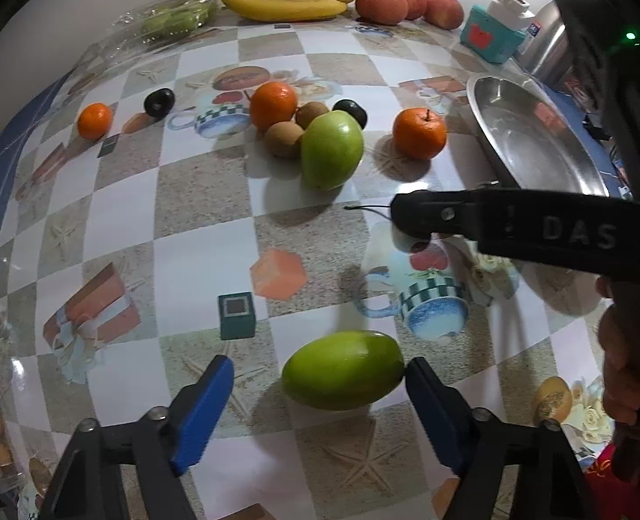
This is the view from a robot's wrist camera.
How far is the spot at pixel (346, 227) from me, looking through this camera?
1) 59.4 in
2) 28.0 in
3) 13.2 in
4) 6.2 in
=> 4
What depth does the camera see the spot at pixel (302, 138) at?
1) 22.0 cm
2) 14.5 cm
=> 2
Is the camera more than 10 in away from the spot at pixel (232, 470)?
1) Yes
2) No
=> 2
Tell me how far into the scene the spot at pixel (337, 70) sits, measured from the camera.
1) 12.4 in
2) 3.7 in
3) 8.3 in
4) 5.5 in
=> 3
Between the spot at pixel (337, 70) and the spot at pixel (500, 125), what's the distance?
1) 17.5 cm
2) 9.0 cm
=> 1
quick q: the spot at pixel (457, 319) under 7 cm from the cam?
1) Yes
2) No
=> 2
